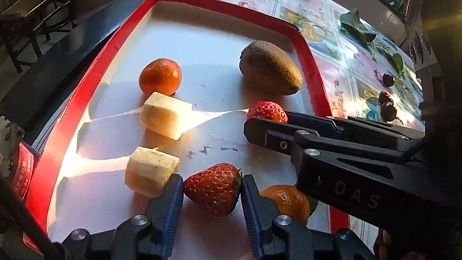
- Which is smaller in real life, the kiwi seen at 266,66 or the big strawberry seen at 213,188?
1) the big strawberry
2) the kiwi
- 1)
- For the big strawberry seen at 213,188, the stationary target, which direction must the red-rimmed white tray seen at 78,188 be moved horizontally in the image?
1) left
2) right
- 2)
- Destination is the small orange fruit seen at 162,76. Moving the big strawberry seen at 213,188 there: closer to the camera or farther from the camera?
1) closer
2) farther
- 2)
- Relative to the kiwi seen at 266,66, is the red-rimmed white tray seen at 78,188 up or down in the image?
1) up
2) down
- 2)
